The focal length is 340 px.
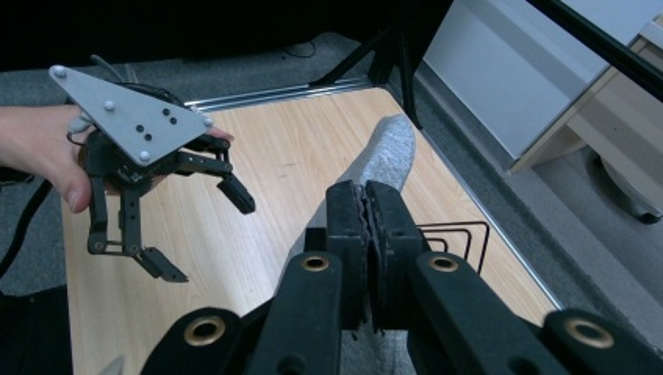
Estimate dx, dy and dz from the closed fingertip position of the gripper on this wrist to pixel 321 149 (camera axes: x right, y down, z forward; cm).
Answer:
(-2.5, -7.3, 48.3)

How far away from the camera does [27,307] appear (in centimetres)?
42.3

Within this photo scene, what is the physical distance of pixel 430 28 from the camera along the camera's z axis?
1448 millimetres

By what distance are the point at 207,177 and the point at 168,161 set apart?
24.4cm

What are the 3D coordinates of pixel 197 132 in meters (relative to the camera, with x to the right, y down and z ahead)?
(-0.096, -0.040, 0.245)

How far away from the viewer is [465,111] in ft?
5.404

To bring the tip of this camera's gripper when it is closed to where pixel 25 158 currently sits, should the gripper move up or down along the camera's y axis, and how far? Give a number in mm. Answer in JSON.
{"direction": "up", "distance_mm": 27}

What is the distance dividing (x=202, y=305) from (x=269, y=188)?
19.4 centimetres

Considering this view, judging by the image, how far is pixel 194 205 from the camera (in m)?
0.484

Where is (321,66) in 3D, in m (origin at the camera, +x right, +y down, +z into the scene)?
(-0.045, -0.582, 1.635)

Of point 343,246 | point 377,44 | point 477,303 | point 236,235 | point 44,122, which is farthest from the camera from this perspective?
point 377,44

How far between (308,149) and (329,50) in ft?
4.276

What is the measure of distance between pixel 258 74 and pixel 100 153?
1.360 meters

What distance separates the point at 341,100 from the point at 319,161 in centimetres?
17.2

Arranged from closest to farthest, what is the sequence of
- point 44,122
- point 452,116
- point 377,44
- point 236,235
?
1. point 44,122
2. point 236,235
3. point 377,44
4. point 452,116

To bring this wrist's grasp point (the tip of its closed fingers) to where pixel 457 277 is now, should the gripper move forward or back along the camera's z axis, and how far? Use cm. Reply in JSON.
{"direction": "back", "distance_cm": 4.8}

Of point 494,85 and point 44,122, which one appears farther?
point 494,85

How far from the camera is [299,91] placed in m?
1.485

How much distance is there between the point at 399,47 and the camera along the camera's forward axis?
1.369m

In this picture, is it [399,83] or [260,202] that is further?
[399,83]

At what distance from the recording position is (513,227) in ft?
4.439

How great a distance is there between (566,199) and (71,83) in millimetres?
1779

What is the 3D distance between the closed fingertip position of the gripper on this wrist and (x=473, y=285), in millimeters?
55

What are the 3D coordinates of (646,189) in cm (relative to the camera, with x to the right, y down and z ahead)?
(105.6, 0.9, 112.9)

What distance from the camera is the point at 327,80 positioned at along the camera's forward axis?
1529 millimetres

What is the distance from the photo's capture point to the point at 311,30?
1.638 m

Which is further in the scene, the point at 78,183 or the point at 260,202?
the point at 260,202
